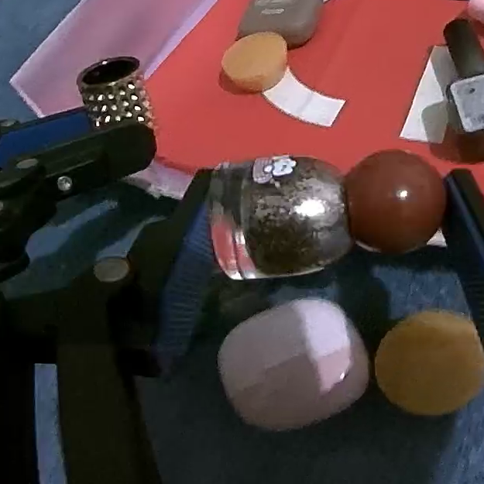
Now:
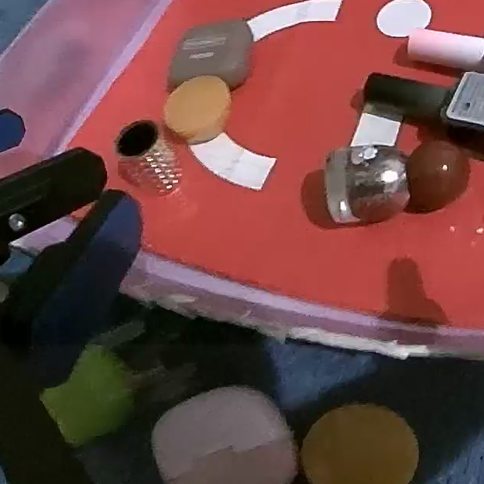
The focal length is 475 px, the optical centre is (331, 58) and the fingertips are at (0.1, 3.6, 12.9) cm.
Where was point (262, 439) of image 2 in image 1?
[335, 346]
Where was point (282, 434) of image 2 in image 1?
[354, 342]
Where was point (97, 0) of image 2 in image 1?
out of view
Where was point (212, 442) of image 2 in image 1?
[283, 352]
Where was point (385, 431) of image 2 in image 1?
[455, 338]
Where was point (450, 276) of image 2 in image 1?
out of view
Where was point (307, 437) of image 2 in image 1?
[379, 348]
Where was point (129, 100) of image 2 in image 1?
[202, 49]
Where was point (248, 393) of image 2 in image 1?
[322, 305]
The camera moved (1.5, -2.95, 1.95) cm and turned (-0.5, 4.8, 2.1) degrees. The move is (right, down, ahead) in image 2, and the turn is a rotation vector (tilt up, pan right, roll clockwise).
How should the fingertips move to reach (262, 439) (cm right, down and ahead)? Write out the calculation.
Match in image 1: (335, 346)
Lens distortion: too large to triangulate
Depth by eye ~ 11.6 cm
Right of the camera ~ -2.3 cm
Down from the camera ~ 12.3 cm
From the fingertips = (right, down, depth) - fingertips = (-2.3, 12.3, 11.6) - (0.1, 3.6, 12.9) = (-2.4, 8.7, -1.3) cm
If I closed now, would that point be between the fingertips? no
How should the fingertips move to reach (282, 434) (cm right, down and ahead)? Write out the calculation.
Match in image 1: (354, 342)
Lens distortion: too large to triangulate
Depth by eye ~ 11.9 cm
Right of the camera ~ -1.6 cm
Down from the camera ~ 12.3 cm
From the fingertips = (right, down, depth) - fingertips = (-1.6, 12.3, 11.9) - (0.1, 3.6, 12.9) = (-1.7, 8.7, -1.0) cm
If I closed now, would that point be between the fingertips? no
